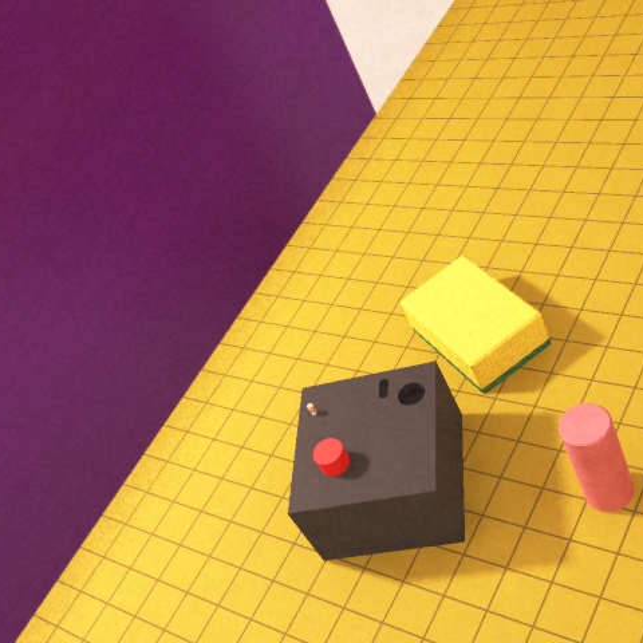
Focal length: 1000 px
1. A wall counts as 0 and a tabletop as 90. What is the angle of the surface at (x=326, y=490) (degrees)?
90
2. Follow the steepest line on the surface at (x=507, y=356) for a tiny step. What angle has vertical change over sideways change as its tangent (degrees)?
90
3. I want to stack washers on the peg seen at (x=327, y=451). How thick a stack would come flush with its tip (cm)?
1.5
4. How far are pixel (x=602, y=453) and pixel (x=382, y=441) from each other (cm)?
15.5
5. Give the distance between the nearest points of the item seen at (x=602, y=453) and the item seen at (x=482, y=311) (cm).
11.8
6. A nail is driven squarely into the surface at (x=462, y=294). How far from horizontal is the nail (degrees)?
90
